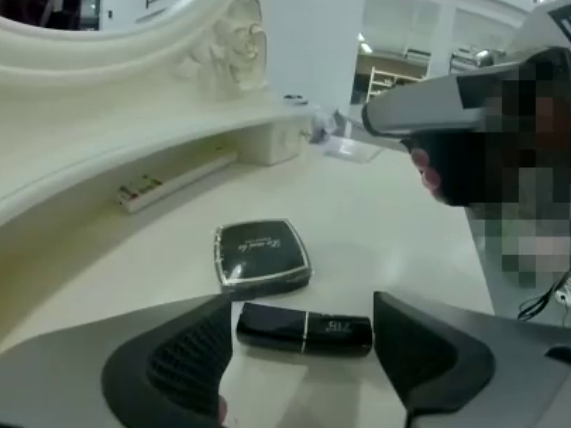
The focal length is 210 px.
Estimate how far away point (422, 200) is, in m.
0.30
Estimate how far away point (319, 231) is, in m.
0.21
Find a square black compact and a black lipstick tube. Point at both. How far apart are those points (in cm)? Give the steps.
Square black compact: at (261, 256), depth ≈ 14.7 cm
Black lipstick tube: at (309, 330), depth ≈ 10.4 cm
Gap in the image plane ≈ 4.4 cm
Depth gap = 14.7 - 10.4 = 4.3 cm
Straight-line distance = √(gap in the image plane² + depth gap²) = √(4.4² + 4.3²) = 6.2 cm
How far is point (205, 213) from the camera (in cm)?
21.6
